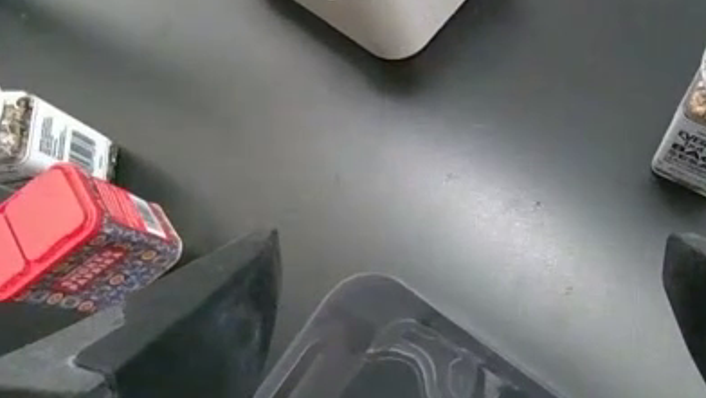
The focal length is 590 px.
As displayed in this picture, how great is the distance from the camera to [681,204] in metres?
0.310

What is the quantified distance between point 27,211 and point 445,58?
25.3 cm

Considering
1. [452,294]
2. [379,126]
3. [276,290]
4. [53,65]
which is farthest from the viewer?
[53,65]

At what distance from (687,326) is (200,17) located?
42.1 cm

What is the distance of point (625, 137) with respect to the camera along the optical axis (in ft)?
1.080

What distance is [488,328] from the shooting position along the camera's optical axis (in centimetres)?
32.1

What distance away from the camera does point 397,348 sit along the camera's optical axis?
1.088 ft

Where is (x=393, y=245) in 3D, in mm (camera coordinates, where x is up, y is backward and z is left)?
(-27, -350, -25)

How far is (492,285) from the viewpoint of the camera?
1.073ft

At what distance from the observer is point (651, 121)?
0.328 metres

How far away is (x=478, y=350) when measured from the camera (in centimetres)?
31.9

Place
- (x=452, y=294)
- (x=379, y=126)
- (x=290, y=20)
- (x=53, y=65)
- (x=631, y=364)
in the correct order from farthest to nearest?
1. (x=53, y=65)
2. (x=290, y=20)
3. (x=379, y=126)
4. (x=452, y=294)
5. (x=631, y=364)

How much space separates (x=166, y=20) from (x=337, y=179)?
19.7cm

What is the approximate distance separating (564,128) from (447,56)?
0.091m

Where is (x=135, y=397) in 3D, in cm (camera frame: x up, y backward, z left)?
(-2.1, -6.8, 2.3)

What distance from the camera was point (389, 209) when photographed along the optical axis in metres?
0.358

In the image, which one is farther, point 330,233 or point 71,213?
point 330,233

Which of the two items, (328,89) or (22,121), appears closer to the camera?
(22,121)

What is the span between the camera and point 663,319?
0.296 meters

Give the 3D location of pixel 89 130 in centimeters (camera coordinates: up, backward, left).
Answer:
(4.5, -39.3, 16.7)

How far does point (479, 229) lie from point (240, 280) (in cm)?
26.3
